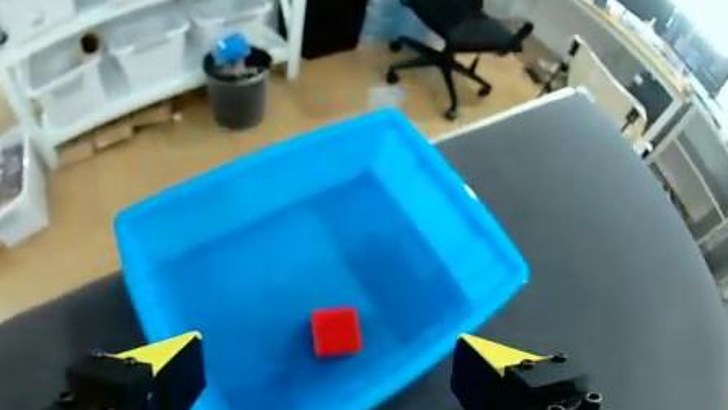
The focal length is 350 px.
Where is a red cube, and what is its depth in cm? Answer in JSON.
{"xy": [338, 332], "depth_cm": 21.3}
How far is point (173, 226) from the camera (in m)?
0.218
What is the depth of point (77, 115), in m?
1.002
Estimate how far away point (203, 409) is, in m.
0.147
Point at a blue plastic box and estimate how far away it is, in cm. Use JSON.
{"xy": [164, 240], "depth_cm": 22.4}
